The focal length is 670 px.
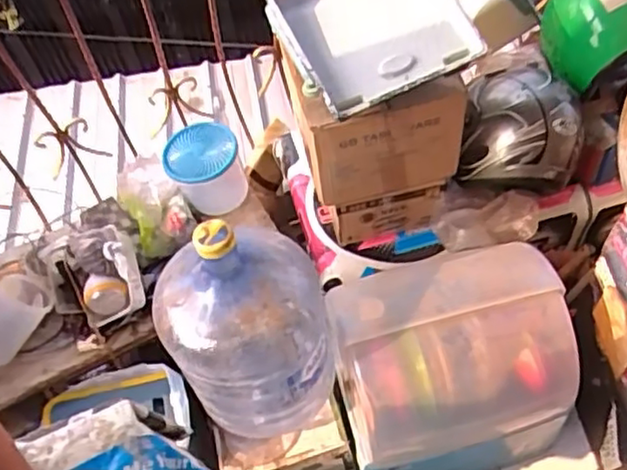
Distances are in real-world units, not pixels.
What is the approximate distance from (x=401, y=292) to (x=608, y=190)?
0.52m

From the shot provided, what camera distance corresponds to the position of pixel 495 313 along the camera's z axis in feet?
3.76

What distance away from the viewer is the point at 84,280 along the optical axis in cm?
123.0

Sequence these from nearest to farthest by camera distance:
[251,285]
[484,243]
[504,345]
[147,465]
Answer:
1. [147,465]
2. [251,285]
3. [504,345]
4. [484,243]

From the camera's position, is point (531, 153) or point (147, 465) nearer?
point (147, 465)

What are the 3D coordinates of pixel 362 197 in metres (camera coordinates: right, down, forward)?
(0.095, -0.072, 1.282)

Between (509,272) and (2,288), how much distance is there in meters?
0.89

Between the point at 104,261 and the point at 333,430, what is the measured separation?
1.712 feet

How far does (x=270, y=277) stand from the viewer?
1.00 metres

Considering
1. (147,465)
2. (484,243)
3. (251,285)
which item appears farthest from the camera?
(484,243)

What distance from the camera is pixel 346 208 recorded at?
1.31m

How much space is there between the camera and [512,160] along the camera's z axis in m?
1.23

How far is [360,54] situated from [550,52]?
0.49 metres

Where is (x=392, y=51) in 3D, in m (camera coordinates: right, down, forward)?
(0.126, -0.290, 1.078)

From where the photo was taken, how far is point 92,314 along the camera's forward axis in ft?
4.02

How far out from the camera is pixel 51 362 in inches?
48.11

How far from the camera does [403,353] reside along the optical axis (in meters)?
1.15

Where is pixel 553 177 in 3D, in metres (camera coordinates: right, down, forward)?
(0.462, -0.110, 1.266)

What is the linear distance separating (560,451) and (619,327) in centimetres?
40.5

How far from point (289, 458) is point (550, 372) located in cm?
51.2

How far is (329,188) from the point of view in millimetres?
1262

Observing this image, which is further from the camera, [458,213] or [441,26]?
[458,213]

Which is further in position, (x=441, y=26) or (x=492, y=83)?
(x=492, y=83)
